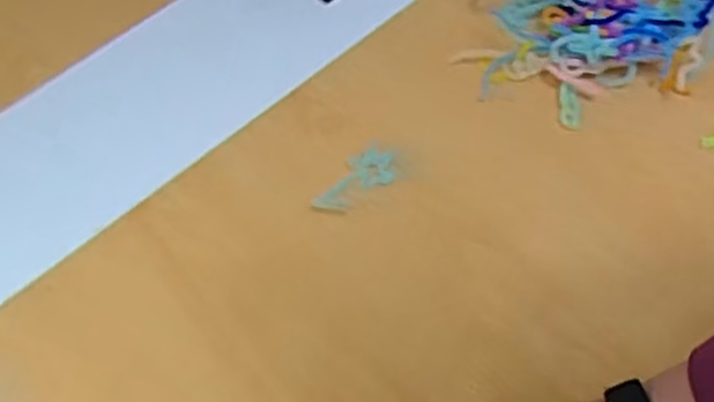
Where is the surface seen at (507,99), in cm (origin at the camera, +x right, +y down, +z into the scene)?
(15.9, -10.6, 86.6)

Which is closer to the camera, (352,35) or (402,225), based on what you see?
(402,225)

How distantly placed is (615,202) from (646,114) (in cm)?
10.8

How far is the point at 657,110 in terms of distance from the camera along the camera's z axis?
83.7 cm

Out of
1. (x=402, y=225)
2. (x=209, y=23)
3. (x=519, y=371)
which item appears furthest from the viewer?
(x=209, y=23)

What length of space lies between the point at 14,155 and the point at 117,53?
0.150 metres

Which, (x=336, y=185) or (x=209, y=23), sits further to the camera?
(x=209, y=23)

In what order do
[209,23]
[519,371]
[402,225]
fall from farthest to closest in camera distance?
[209,23], [402,225], [519,371]

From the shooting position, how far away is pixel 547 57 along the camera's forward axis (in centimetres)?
83.8

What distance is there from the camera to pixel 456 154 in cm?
83.8

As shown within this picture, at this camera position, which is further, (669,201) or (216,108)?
(216,108)

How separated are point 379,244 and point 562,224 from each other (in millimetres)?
175

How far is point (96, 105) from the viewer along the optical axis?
940 millimetres

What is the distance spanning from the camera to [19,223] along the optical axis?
3.068 feet

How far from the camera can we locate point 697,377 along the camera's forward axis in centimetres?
44.2

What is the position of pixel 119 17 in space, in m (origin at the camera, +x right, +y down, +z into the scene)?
(-0.379, -0.296, 1.375)

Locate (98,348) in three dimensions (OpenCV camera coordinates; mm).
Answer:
(-222, 127, 761)

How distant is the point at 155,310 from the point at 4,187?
0.265 meters

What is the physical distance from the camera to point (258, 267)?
787mm

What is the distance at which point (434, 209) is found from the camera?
2.673 ft

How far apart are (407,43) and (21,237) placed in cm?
46.2

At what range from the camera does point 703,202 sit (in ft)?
2.596

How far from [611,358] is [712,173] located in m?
0.221
